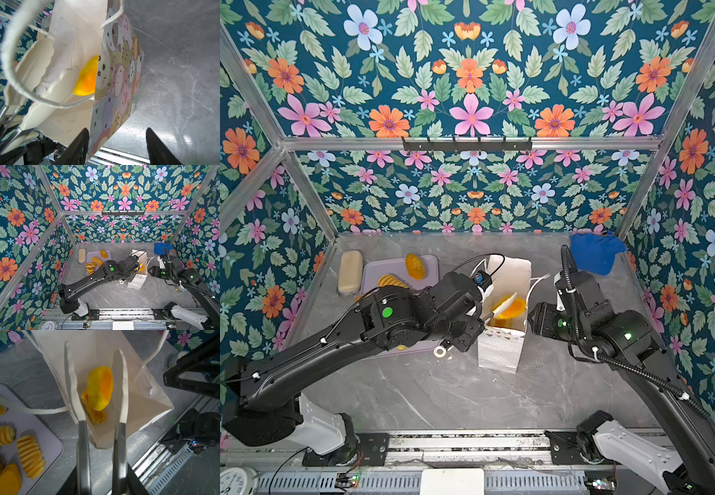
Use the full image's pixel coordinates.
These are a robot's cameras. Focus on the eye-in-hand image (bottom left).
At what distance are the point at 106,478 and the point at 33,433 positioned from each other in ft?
1.06

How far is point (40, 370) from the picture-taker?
1.263 feet

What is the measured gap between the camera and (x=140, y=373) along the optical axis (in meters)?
0.15

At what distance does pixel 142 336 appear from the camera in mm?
467

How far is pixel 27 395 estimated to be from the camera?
36.2 cm

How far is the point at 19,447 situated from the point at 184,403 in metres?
0.67

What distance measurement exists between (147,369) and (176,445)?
368 mm

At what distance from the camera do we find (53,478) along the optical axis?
0.33 meters

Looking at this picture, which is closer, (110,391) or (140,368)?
(140,368)

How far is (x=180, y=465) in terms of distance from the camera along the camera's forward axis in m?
0.38

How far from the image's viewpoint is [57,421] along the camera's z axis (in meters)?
0.36

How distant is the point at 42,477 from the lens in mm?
321

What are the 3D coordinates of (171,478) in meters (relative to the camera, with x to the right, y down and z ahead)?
(0.233, 0.236, 0.369)

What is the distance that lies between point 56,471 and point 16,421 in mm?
244

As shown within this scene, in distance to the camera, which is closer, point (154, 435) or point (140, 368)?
point (140, 368)

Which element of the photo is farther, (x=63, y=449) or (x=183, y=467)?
(x=183, y=467)

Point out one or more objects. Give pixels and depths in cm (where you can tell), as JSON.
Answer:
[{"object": "glossy yellow-orange plastic-looking oval bun", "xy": [100, 387], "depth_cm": 15.7}, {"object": "tall white matt paper bag", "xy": [140, 409]}, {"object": "polished grey marble-look tabletop", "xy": [33, 372], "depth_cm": 38.0}, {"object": "smooth lilac plastic tray", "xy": [44, 430], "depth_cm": 34.5}]
